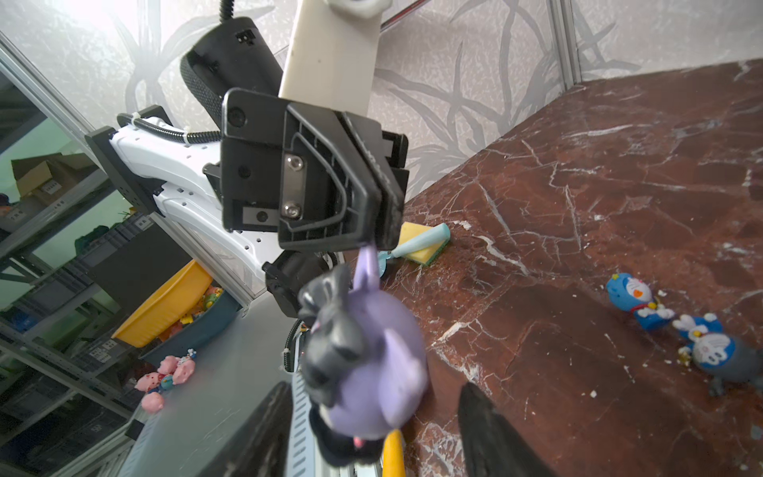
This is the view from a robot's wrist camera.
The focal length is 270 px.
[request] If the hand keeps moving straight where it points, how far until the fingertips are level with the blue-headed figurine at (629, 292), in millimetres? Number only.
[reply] 128
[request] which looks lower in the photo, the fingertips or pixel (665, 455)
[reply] pixel (665, 455)
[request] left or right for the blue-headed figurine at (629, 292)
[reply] right
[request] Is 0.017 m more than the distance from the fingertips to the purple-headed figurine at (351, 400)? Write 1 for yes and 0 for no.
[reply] 0
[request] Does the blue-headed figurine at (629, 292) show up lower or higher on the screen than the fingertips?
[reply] higher
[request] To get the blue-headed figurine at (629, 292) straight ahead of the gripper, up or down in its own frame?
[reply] down
